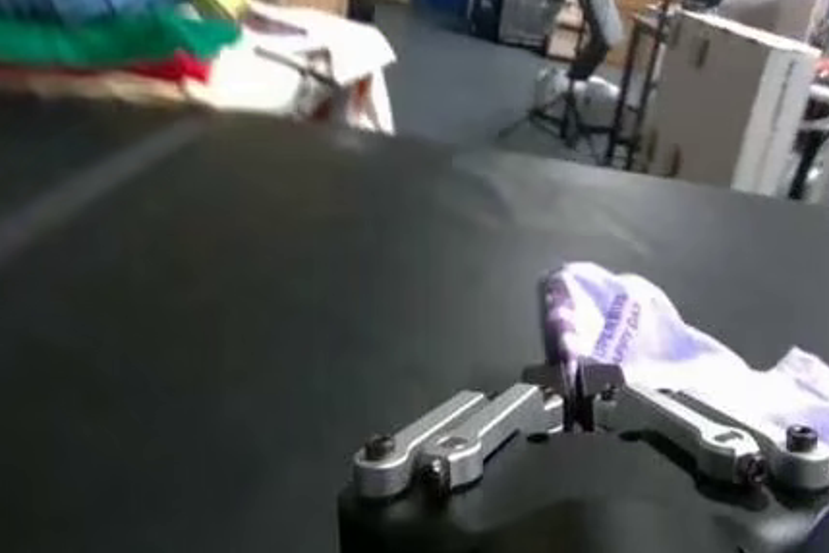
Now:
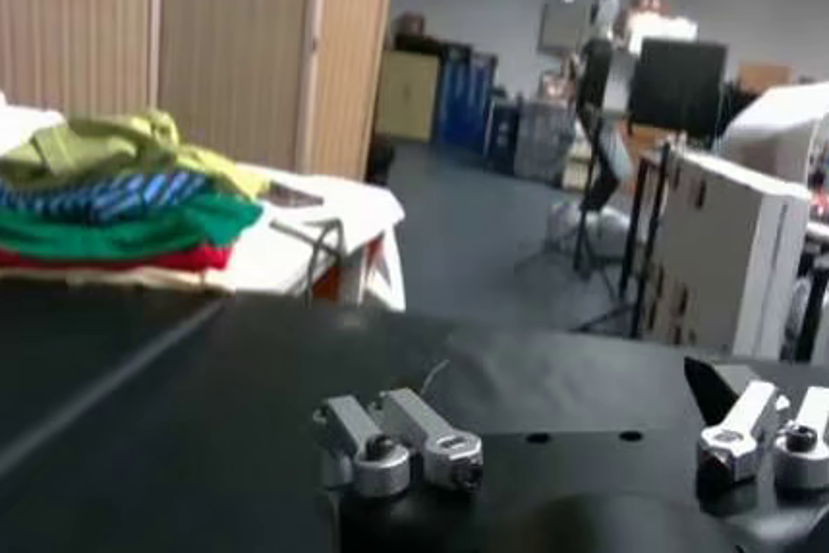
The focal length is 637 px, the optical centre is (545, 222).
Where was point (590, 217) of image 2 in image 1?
[578, 84]
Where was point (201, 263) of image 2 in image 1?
[180, 72]
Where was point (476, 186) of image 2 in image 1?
[459, 50]
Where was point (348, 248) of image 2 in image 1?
[338, 81]
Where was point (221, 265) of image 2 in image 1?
[202, 78]
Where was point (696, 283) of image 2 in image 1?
[690, 146]
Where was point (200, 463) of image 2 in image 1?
[200, 258]
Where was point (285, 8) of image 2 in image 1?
out of view
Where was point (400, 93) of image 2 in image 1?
out of view
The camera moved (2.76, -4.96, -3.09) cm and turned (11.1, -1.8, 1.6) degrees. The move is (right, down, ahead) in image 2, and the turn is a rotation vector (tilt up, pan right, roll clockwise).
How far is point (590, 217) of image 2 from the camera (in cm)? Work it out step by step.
In image 1: (578, 84)
Lens distortion: small
Without the rotation = (578, 84) rotated by (-11.1, 1.8, -1.6) degrees = (595, 208)
Shift in y = 208 - 217 = -9 px, too small to triangulate
Depth by eye: about 382.4 cm
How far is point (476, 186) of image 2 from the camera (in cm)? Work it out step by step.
In image 1: (459, 50)
Lens distortion: small
Without the rotation = (459, 50) rotated by (-11.1, 1.8, -1.6) degrees = (479, 180)
Shift in y = 180 - 186 = -6 px, too small to triangulate
Depth by eye: about 545.4 cm
